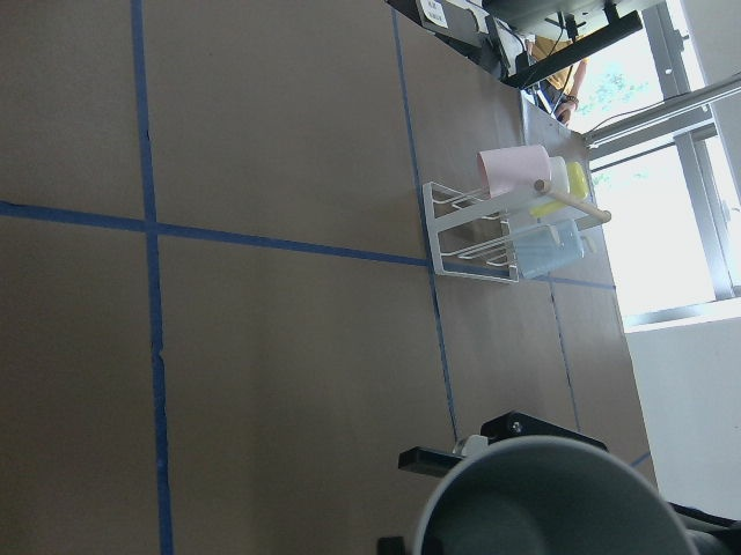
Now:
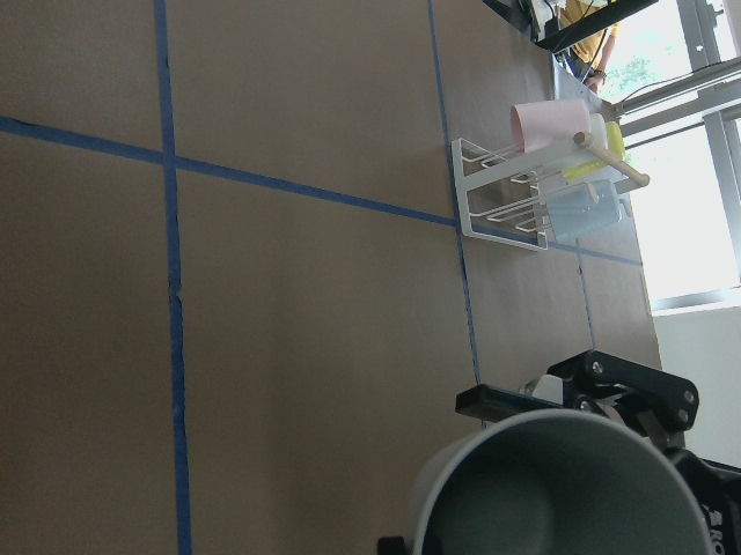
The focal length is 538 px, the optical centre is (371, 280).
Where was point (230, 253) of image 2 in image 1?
[210, 311]
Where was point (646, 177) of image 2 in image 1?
[608, 214]
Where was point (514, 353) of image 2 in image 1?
[488, 384]
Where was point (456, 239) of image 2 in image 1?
[429, 279]
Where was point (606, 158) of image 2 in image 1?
[567, 201]
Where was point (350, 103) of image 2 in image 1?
[323, 157]
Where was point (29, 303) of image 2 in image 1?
[21, 373]
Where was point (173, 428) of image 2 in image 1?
[156, 481]
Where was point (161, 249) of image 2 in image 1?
[144, 312]
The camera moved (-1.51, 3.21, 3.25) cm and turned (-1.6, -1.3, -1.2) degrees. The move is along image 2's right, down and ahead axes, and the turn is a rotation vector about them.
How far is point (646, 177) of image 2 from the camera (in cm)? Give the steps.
Same point in image 1: (608, 214)
Lens distortion: small
Without the rotation = (608, 214) rotated by (1.6, 1.3, 1.2) degrees = (625, 203)
Parallax in y = 203 − 177 = 26 px
Pixels from centre = 203 − 280 = -77 px
Depth = (focal length × move down − pixels from centre × move ahead) ÷ parallax = (538 × 3.21 − (-77) × 3.25) ÷ 26 = (1726.98 − (-250.25)) ÷ 26 = 1977.23 ÷ 26 = 76.0 cm
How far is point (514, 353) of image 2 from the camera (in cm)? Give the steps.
Same point in image 1: (488, 384)
Lens distortion: small
Without the rotation = (488, 384) rotated by (1.6, 1.3, 1.2) degrees = (498, 372)
Parallax in y = 372 − 353 = 19 px
Pixels from centre = 372 − 280 = 92 px
Depth = (focal length × move down − pixels from centre × move ahead) ÷ parallax = (538 × 3.21 − 92 × 3.25) ÷ 19 = (1726.98 − 299) ÷ 19 = 1427.98 ÷ 19 = 75.2 cm
